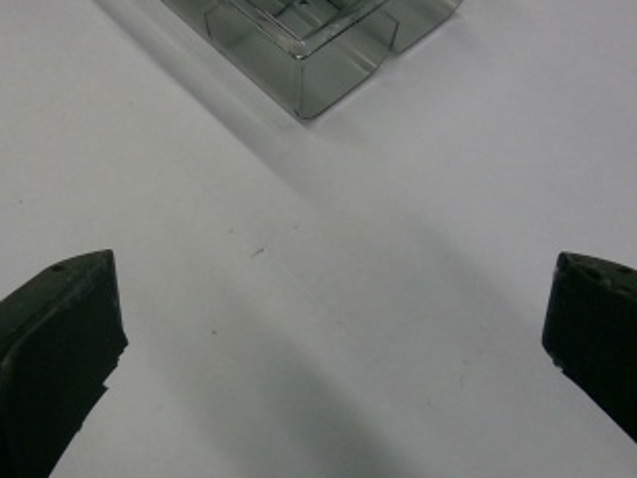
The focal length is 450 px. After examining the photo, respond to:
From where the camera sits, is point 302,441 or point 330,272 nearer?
point 302,441

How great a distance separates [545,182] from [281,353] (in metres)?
0.137

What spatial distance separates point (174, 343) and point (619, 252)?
0.184 m

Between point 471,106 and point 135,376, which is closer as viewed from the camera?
point 135,376

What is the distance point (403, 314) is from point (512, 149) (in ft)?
0.313

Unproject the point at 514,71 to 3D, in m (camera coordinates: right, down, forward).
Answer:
(0.097, -0.083, 0.227)

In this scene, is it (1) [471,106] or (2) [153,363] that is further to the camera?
(1) [471,106]

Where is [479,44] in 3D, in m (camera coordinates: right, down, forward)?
(0.082, -0.100, 0.233)

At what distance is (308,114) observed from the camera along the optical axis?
20.3cm

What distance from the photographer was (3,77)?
8.21 inches

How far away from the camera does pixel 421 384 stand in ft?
0.542

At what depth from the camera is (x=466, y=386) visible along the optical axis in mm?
166

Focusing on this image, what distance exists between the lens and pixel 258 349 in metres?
0.166

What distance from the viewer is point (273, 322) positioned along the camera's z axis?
170mm

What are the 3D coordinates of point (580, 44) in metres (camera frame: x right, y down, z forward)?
(0.134, -0.100, 0.236)

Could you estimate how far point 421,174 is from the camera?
0.201 m

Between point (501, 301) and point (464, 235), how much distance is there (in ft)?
0.099

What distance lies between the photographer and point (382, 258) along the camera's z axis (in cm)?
18.4

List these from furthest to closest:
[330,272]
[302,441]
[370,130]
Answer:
[370,130] > [330,272] > [302,441]

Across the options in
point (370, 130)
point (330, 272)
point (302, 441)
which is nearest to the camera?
point (302, 441)

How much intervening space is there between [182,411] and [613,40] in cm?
27.1

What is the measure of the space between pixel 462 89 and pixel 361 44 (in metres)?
0.054

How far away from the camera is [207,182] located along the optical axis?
0.631 ft
